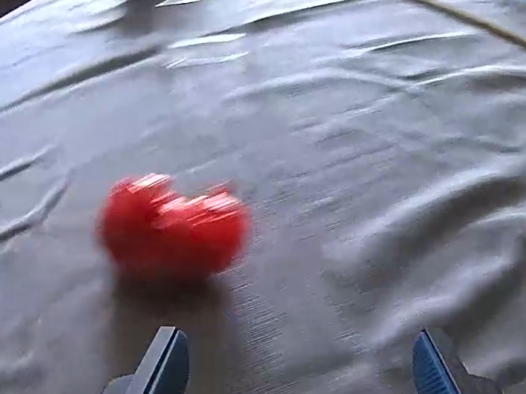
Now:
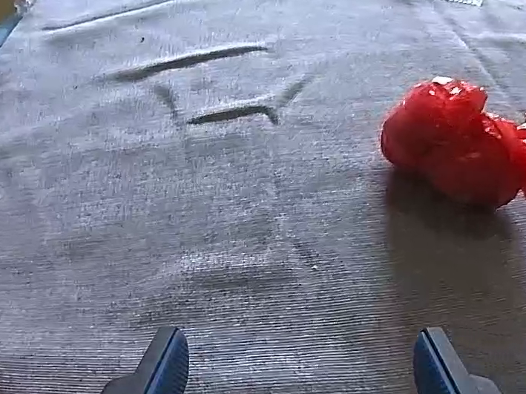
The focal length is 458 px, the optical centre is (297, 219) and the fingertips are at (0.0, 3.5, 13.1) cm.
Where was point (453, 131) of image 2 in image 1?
[137, 226]
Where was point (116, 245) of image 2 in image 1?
out of view
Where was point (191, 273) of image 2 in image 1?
out of view
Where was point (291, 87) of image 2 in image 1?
[51, 198]
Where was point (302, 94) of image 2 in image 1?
[60, 203]
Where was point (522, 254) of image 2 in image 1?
[237, 320]
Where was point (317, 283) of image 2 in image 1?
[64, 374]
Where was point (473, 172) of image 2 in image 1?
[159, 260]
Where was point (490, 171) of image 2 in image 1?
[173, 257]
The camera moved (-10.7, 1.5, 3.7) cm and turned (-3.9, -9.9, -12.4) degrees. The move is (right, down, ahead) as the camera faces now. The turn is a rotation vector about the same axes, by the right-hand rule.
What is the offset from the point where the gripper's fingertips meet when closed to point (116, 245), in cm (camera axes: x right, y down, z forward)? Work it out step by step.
In image 1: out of view, so can't triangulate
Depth by eye: about 20.8 cm
Right of the camera: about -8.8 cm
Down from the camera: about 1.3 cm
From the fingertips = (right, down, depth) - fingertips = (-8.8, 1.3, 20.8) - (0.0, 3.5, 13.1) = (-8.8, -2.2, 7.7) cm
Would closing now pinch that exact spot? no
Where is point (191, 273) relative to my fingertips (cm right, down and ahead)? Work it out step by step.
In image 1: out of view, so can't triangulate
Depth by eye: about 19.7 cm
Right of the camera: about -4.7 cm
Down from the camera: about 2.4 cm
From the fingertips = (right, down, depth) - fingertips = (-4.7, 2.4, 19.7) - (0.0, 3.5, 13.1) = (-4.7, -1.1, 6.6) cm
Would closing now pinch that exact spot? no
